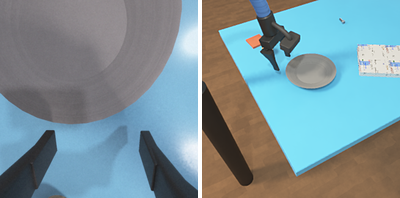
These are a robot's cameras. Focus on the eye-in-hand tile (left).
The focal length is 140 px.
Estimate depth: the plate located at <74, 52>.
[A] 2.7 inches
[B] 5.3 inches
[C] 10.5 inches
B
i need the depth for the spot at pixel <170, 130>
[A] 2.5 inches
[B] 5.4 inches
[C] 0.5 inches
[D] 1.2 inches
B
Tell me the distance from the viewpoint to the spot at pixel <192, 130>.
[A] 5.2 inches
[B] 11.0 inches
A
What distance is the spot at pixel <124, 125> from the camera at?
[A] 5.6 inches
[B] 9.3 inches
A
